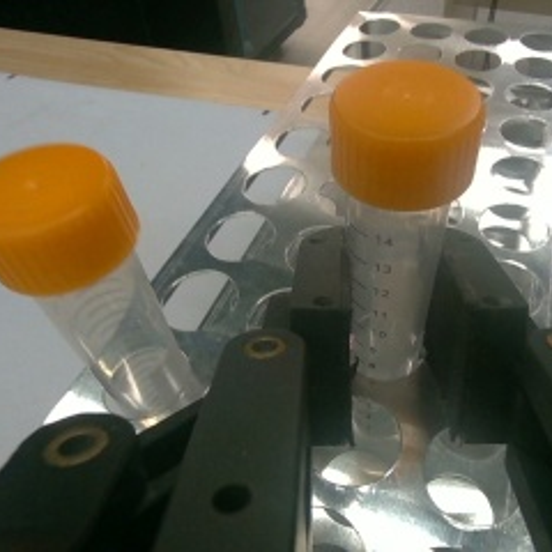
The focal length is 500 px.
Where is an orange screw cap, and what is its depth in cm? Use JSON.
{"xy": [44, 212], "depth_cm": 6.4}
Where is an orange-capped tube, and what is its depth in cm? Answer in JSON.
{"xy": [408, 106], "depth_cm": 6.0}
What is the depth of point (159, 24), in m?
1.30
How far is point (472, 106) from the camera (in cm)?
6.0
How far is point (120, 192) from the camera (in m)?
0.07
